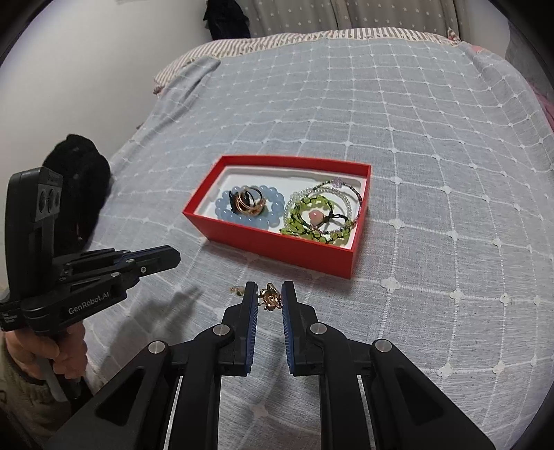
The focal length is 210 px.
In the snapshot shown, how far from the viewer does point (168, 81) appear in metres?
0.73

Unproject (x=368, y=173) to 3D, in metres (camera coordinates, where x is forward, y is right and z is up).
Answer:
(0.172, 0.089, 0.054)

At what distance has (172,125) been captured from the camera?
2.064ft

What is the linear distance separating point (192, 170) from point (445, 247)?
414 millimetres

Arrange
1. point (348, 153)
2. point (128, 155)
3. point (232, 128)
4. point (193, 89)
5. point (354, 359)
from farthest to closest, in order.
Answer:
point (193, 89)
point (128, 155)
point (232, 128)
point (348, 153)
point (354, 359)

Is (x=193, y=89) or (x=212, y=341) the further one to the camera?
(x=193, y=89)

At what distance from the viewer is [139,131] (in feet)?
2.38

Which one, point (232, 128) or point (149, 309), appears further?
point (232, 128)

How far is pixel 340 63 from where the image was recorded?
1.600 feet

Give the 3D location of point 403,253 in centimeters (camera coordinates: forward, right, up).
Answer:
(17.7, 12.9, -1.9)

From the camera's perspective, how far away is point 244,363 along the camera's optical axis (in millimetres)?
62

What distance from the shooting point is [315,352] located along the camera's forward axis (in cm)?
6.6

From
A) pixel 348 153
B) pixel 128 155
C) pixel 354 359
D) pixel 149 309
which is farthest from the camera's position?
pixel 128 155

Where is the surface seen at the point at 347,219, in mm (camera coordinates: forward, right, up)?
(169, 64, 12)

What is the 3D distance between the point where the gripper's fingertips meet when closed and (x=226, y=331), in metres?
0.06

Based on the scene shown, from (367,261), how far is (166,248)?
0.619 feet

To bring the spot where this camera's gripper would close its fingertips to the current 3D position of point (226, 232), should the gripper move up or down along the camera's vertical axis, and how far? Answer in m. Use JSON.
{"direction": "up", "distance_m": 0.038}

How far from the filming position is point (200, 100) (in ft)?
2.25

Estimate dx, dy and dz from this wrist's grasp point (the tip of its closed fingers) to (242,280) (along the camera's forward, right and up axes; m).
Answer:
(0.085, -0.030, -0.011)

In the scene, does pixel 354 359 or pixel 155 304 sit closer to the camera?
pixel 354 359

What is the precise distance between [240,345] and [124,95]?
194.3cm

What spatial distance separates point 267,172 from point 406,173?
18.6 centimetres

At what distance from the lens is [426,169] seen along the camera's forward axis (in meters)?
0.23

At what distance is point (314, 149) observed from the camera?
0.30m

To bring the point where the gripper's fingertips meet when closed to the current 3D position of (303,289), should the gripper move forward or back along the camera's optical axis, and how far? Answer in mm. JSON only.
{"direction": "forward", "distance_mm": 63}

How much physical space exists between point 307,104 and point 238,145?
0.666ft

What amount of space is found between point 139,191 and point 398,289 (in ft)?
1.64
